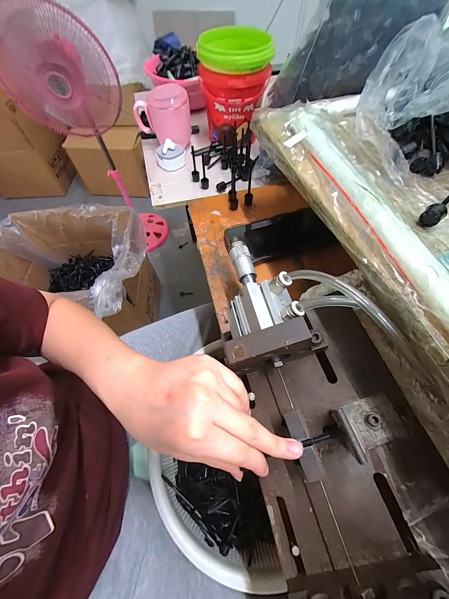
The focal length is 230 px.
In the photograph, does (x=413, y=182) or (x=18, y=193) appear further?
(x=18, y=193)

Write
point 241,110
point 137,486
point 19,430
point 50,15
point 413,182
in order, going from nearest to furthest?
1. point 19,430
2. point 413,182
3. point 137,486
4. point 241,110
5. point 50,15

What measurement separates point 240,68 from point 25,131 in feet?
4.767

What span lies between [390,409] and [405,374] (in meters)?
0.046

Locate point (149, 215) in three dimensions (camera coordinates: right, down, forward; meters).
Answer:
(-0.447, -0.496, 1.368)

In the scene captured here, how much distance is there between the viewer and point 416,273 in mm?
160

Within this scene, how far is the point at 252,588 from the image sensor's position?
31.3cm

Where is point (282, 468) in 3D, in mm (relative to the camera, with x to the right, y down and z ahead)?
(53, 154, 211)

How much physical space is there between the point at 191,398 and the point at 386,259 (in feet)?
0.575

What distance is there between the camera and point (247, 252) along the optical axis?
0.899 feet

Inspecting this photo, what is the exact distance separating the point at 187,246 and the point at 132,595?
122.1 cm

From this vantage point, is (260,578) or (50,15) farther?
(50,15)

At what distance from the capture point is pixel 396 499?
0.180 m

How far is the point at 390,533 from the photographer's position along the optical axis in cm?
17.5

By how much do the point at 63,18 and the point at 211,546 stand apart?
1.245 metres

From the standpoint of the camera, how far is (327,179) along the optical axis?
0.751 ft

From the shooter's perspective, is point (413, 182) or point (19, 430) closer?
point (19, 430)

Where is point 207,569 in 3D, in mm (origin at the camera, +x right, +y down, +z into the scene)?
(-24, 379, 324)

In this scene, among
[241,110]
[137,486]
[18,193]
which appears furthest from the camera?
[18,193]

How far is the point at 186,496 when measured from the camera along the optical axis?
0.376 m

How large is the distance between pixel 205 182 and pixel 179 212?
1.022 meters

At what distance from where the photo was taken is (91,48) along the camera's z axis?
0.676m

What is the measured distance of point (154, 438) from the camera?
0.517ft
